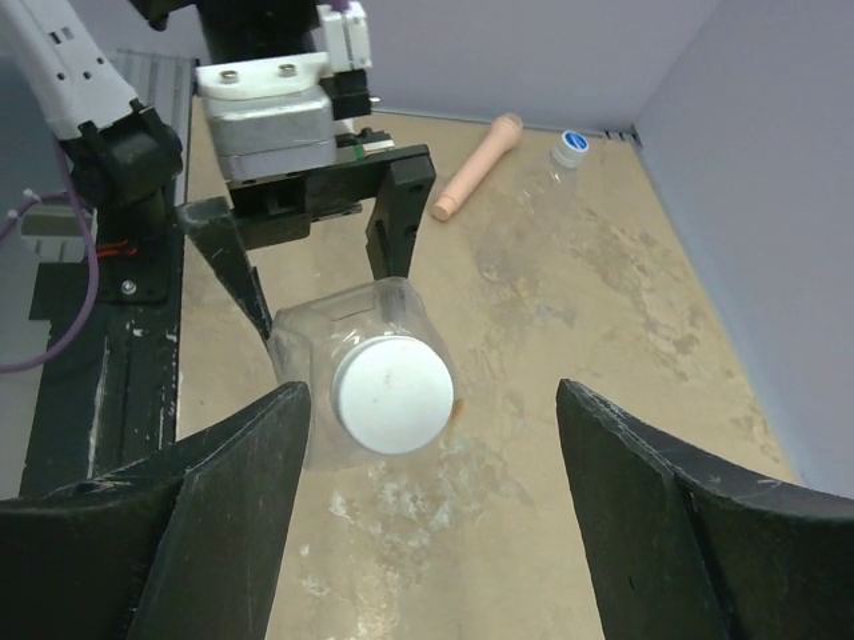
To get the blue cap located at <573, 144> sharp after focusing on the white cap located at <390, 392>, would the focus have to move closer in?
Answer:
no
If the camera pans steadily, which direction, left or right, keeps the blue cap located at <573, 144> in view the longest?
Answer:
right
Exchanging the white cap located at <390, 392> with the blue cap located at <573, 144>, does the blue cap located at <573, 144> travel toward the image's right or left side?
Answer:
left
